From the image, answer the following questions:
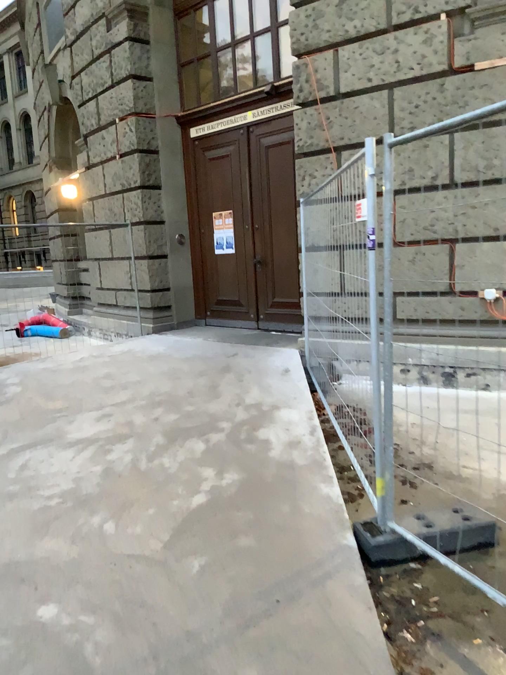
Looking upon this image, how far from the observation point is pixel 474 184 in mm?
2051

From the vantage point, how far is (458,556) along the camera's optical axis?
268 centimetres

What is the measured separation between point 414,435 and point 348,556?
1.62m

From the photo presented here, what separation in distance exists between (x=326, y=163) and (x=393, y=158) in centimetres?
86

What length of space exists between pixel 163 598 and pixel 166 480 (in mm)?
1112

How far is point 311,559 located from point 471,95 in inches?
81.0

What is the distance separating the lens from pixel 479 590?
2.34 m

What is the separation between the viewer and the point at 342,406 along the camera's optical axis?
3727 millimetres

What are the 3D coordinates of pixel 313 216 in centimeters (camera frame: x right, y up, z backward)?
(40, 74, -364)

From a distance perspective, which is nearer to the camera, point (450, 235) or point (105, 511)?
point (450, 235)

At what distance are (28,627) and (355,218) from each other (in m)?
2.42

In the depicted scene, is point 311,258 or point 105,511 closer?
point 105,511

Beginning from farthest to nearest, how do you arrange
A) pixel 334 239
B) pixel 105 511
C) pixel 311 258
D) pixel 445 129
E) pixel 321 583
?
pixel 311 258 → pixel 334 239 → pixel 105 511 → pixel 321 583 → pixel 445 129

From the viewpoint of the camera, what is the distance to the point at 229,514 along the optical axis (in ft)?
9.75

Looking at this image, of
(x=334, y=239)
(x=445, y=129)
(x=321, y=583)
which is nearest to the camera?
(x=445, y=129)

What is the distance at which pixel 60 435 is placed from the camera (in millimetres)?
4238

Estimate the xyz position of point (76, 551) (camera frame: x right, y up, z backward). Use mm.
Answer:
(-851, -1072, -2713)

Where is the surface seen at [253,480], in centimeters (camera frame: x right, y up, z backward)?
(1, -90, -336)

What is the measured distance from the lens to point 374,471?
279 cm

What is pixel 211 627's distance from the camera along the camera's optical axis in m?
2.15

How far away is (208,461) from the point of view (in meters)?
3.64

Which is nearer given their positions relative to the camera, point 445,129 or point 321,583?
point 445,129

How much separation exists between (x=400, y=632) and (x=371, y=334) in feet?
4.06
